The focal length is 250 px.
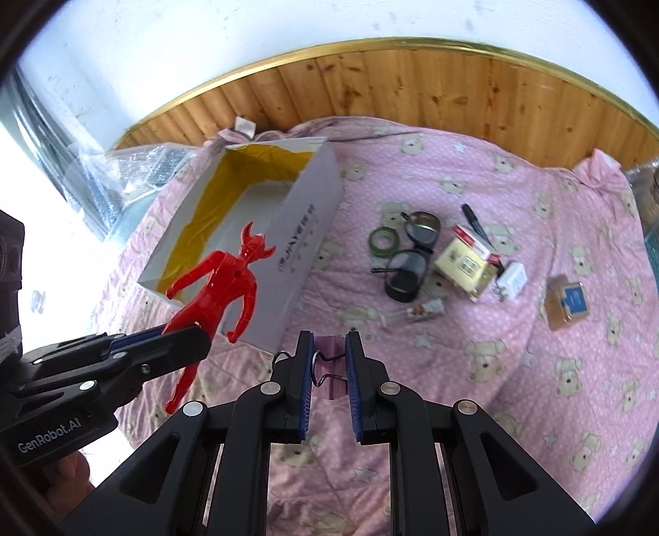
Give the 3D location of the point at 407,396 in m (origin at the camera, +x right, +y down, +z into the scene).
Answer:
(0.027, 0.040, 0.074)

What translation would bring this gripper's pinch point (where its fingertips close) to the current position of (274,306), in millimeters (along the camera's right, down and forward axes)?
(-68, 5, 187)

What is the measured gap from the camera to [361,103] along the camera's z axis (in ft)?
1.391

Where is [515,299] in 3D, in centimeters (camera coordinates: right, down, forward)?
(25.3, 3.5, 26.9)

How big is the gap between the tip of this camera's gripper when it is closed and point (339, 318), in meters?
0.208

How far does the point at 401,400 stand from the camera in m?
0.072

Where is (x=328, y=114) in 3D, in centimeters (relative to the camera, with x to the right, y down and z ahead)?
(0.5, -34.6, 47.8)

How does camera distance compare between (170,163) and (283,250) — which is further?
(170,163)

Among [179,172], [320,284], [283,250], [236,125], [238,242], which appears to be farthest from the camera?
[179,172]

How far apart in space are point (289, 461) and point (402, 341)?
21.2 cm

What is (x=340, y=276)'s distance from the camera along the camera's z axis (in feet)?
1.200

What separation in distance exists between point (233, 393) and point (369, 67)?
1.918ft

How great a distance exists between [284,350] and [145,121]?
955 millimetres

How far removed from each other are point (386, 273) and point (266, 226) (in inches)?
9.39

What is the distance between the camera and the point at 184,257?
0.408 meters

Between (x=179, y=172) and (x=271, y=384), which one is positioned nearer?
(x=271, y=384)

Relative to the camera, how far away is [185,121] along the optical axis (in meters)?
0.609

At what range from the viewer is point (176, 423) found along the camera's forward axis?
0.185 feet

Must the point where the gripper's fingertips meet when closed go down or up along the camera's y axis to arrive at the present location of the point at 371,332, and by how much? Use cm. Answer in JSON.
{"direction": "down", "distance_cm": 3.9}

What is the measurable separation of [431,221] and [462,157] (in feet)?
0.536

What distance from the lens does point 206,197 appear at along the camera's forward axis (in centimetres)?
41.9

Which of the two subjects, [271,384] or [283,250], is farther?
[283,250]

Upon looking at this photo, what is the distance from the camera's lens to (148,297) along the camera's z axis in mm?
467

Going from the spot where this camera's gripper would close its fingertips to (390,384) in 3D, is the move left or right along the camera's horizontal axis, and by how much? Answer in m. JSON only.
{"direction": "right", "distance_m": 0.021}

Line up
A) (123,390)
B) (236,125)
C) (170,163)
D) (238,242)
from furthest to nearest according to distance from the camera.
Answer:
(170,163)
(236,125)
(238,242)
(123,390)

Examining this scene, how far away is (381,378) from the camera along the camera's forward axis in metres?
0.087

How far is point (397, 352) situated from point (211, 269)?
0.245m
